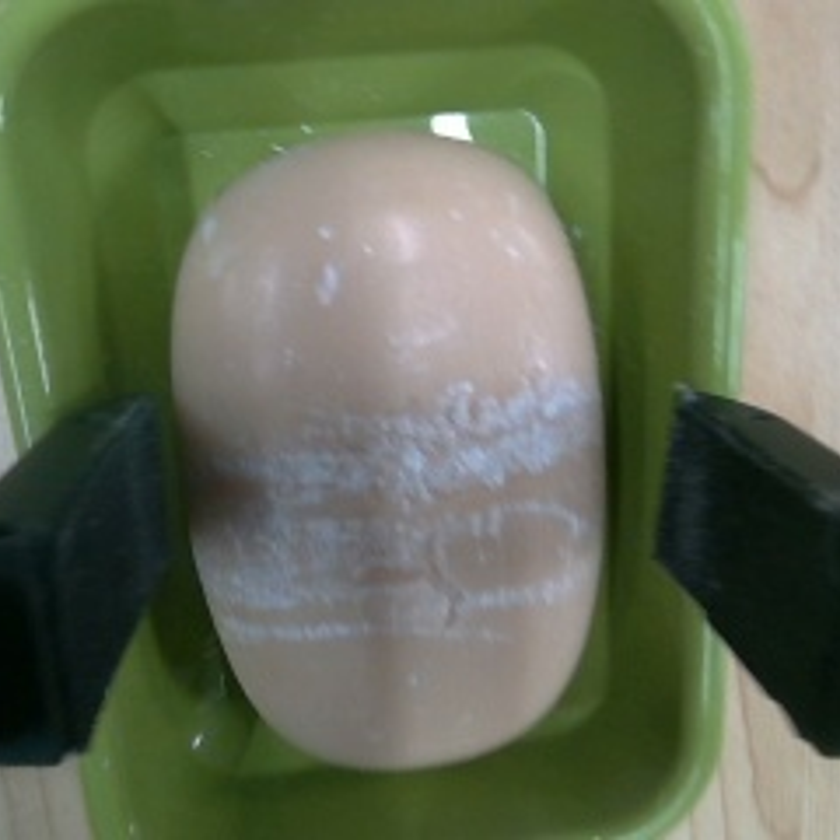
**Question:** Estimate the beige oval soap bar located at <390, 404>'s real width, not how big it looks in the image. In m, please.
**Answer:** 0.049 metres.

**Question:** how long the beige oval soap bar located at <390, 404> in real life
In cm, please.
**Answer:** 7.7 centimetres.

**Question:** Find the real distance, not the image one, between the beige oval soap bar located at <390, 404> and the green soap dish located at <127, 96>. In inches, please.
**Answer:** 2.4 inches.

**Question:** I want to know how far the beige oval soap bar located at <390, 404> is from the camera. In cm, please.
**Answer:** 8.3 centimetres.

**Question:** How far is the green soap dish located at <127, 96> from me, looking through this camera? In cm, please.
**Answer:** 10.5 centimetres.

